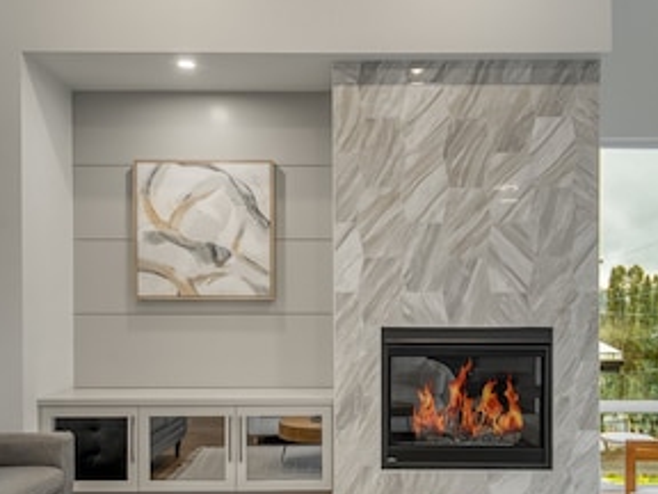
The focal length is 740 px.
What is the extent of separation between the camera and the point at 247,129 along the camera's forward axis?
16.0 ft

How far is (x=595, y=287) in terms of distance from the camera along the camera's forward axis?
4118mm

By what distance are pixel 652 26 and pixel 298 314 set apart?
2929 mm

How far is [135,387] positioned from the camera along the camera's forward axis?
4745 mm

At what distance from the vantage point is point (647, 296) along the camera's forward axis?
4793 millimetres

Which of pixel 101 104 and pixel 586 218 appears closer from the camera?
pixel 586 218

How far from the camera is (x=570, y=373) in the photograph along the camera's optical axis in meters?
4.08

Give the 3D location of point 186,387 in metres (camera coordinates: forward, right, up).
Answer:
(4.75, -0.92, -0.91)

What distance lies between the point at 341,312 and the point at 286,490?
1.10 meters

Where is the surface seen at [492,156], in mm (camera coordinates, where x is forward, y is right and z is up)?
(4179, 918, 495)

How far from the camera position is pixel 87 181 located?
4873 millimetres

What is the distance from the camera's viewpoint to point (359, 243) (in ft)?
13.7

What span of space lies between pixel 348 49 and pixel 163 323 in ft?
6.73

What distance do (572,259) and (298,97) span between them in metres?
2.02

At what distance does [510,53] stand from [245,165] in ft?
5.72

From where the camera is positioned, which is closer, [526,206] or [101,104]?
[526,206]

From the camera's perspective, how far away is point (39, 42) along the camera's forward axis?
4.24m

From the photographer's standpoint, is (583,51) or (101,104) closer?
(583,51)

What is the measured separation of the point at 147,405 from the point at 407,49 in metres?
2.48

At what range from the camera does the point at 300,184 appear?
15.9ft

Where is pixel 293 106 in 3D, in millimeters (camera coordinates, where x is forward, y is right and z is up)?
(4879, -221, 888)
